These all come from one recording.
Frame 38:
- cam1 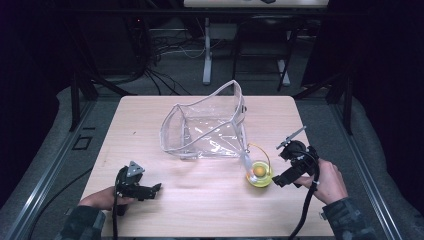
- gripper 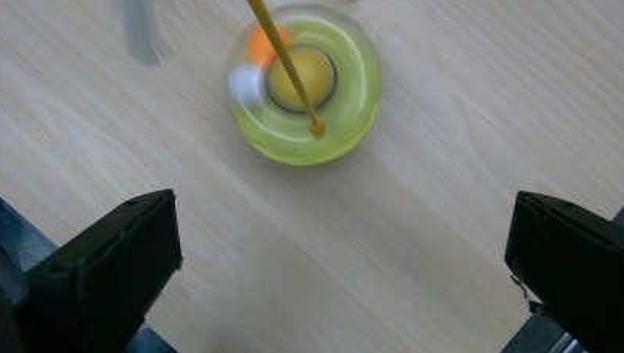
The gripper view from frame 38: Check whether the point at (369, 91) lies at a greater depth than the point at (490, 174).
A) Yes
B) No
B) No
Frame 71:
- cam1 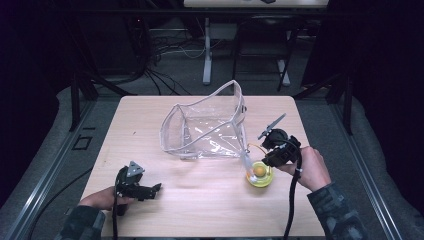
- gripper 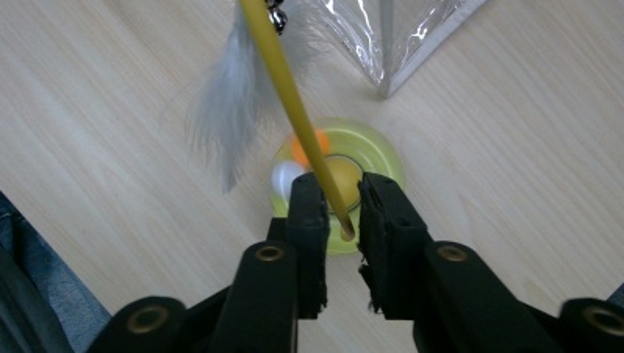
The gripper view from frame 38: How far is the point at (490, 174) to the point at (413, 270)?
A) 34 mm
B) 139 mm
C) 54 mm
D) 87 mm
D) 87 mm
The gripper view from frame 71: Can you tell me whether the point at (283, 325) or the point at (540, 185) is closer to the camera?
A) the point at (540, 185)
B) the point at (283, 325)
B) the point at (283, 325)
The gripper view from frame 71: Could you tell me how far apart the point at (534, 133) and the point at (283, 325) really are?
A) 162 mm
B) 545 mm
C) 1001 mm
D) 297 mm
D) 297 mm
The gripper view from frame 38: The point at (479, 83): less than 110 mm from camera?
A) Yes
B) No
B) No
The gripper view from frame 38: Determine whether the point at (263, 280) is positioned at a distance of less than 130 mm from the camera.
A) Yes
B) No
B) No
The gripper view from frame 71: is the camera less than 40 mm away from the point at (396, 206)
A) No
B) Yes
A) No
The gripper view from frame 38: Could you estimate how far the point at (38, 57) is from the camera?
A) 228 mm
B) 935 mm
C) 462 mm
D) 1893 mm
A) 228 mm
